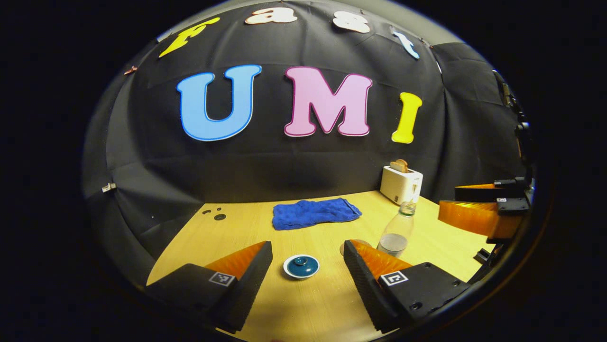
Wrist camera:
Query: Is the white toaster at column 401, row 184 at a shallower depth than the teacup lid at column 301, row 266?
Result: no
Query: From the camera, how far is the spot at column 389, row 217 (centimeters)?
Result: About 51.0 cm from the camera.
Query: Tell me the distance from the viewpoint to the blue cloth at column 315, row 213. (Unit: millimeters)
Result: Estimated at 568 mm.
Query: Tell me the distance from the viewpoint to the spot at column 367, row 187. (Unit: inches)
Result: 29.5 in, roughly.
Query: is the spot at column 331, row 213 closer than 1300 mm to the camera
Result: yes
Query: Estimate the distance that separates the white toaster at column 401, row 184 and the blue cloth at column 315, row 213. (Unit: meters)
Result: Looks like 0.402 m.
